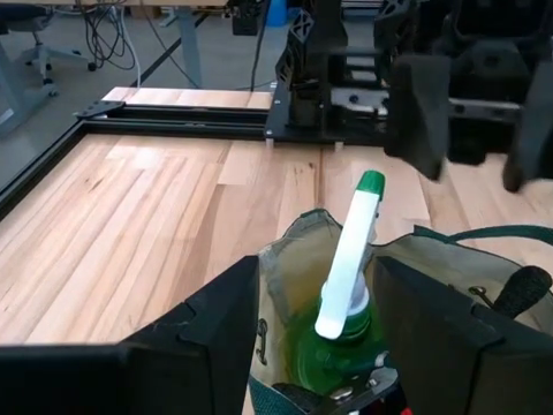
the spot at pixel (x=324, y=21) camera range: 0.46m.
the spot at pixel (x=36, y=161) z distance from camera: 0.53m.
depth at the spot at pixel (x=60, y=67): 3.19m.
camera range to the spot at pixel (x=436, y=87): 0.19m.
the spot at pixel (x=112, y=317) z distance from camera: 0.36m.
distant one of the spot at pixel (x=100, y=332), the spot at pixel (x=387, y=179): The spot at pixel (x=387, y=179).
